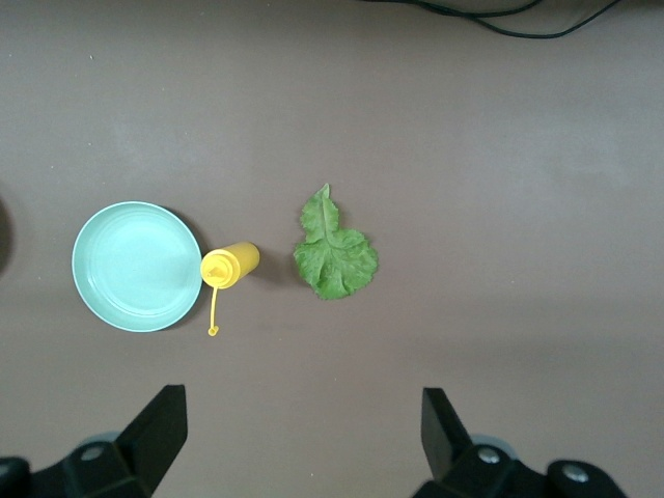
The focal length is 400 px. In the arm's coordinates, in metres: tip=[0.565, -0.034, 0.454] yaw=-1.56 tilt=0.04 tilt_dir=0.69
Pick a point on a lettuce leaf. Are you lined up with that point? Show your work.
Lettuce leaf: pixel (335, 258)
Where the gripper would land: (332, 265)
Error right in the image ≈ 0.005 m
Error up in the image ≈ 0.010 m
Image right, in the arm's axes = (cos(yaw), sin(yaw)) = (cos(-1.56), sin(-1.56)) = (0.011, -1.000)
Image up, in the arm's axes = (-sin(yaw), cos(yaw)) = (1.000, 0.011)
Move = error right × image right + error up × image up = 0.005 × (0.011, -1.000) + 0.010 × (1.000, 0.011) = (0.010, -0.005) m
Target = tip + move = (0.565, -0.034) + (0.010, -0.005) = (0.575, -0.039) m
Distance to move = √(0.010² + (-0.005)²) = 0.011 m
Lined up (within 0.02 m)? 0.011 < 0.02, so yes
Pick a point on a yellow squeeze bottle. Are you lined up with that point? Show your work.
Yellow squeeze bottle: pixel (224, 265)
Where the gripper would land: (332, 265)
Error right in the image ≈ -0.122 m
Error up in the image ≈ 0.018 m
Image right, in the arm's axes = (cos(yaw), sin(yaw)) = (cos(-1.56), sin(-1.56)) = (0.011, -1.000)
Image up, in the arm's axes = (-sin(yaw), cos(yaw)) = (1.000, 0.011)
Move = error right × image right + error up × image up = -0.122 × (0.011, -1.000) + 0.018 × (1.000, 0.011) = (0.017, 0.122) m
Target = tip + move = (0.565, -0.034) + (0.017, 0.122) = (0.582, 0.088) m
Distance to move = √(0.017² + 0.122²) = 0.123 m
Lined up (within 0.02 m)? 0.123 ≥ 0.02, so no
